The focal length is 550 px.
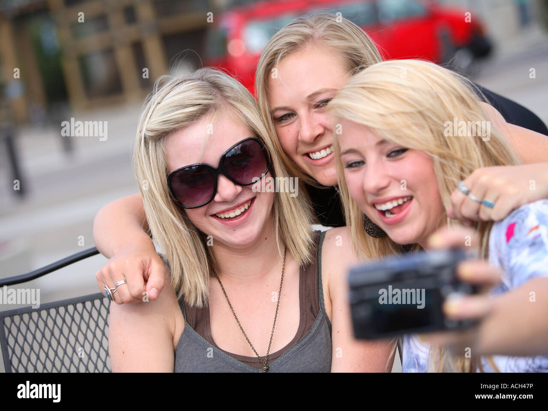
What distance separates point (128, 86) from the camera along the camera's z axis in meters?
24.9

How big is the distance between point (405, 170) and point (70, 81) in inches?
1034

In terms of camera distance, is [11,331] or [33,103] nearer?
[11,331]

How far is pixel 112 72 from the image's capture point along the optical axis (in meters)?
25.1

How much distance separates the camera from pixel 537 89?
34.7ft

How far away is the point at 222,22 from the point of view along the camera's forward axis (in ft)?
41.6

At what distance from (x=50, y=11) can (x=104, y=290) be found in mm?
26256

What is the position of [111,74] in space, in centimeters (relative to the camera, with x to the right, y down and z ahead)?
(-738, -593, 2506)

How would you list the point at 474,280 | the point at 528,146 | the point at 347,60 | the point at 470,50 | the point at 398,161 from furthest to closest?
the point at 470,50
the point at 347,60
the point at 528,146
the point at 398,161
the point at 474,280

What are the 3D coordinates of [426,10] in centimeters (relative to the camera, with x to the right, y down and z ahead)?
(358, -456, 1297)

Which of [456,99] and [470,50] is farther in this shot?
[470,50]

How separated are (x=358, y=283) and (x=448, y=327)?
19 cm

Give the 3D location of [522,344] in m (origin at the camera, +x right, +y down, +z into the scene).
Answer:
(0.52, 0.29, 1.15)

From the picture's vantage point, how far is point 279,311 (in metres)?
2.31

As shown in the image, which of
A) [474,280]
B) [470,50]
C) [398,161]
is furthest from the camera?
[470,50]

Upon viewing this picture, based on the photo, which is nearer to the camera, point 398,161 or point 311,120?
point 398,161

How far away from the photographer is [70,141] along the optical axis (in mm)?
15456

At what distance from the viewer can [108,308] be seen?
7.98 ft

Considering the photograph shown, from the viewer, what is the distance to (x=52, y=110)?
27.2 metres

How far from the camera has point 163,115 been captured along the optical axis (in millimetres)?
2173

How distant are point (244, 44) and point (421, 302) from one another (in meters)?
11.4

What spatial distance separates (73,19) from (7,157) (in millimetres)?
16008

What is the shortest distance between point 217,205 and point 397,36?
1126 cm
